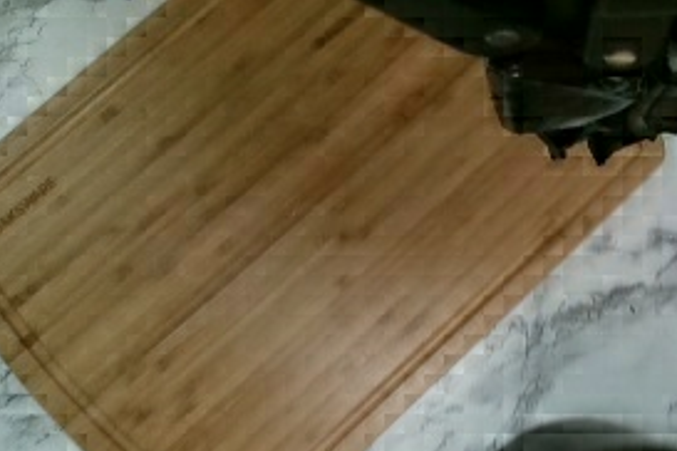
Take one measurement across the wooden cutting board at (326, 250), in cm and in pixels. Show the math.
Real size ≈ 29.8 cm
Edges: (124, 39), (443, 372)
Apparent size = √((443 − 124)² + (372 − 39)²) = 461 px
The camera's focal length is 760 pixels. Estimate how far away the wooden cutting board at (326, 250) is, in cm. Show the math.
Distance from the camera = focal length × real size ÷ apparent size = 760 × 29.8 ÷ 461 = 49.1 cm
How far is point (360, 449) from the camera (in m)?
0.495
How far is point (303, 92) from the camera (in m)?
0.498
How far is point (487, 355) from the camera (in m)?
0.516
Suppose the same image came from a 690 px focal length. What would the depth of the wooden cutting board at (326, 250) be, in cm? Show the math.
Distance from the camera = focal length × real size ÷ apparent size = 690 × 29.8 ÷ 461 = 44.6 cm
